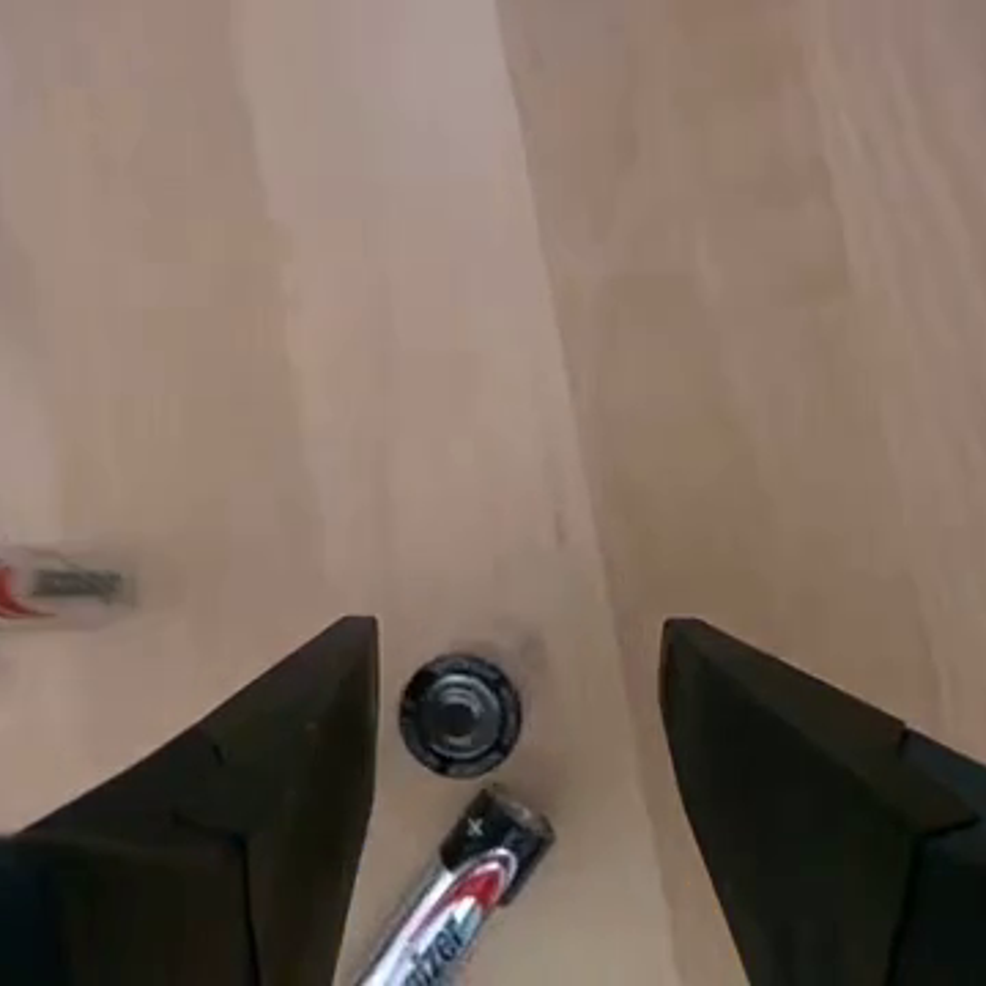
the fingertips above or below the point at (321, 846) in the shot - above
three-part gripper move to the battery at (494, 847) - left by 0.4 cm, down by 4.2 cm, forward by 1.4 cm
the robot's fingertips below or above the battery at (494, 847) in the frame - above
